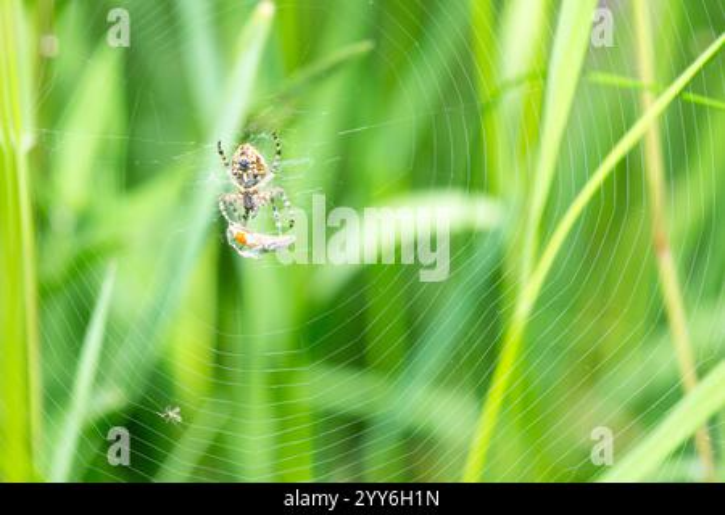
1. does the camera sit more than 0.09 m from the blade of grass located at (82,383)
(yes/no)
yes
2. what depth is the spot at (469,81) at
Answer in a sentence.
Its depth is about 0.217 m.
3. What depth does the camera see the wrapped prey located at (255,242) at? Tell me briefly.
Around 0.220 m.
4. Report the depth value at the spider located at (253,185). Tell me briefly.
Looks like 0.222 m.
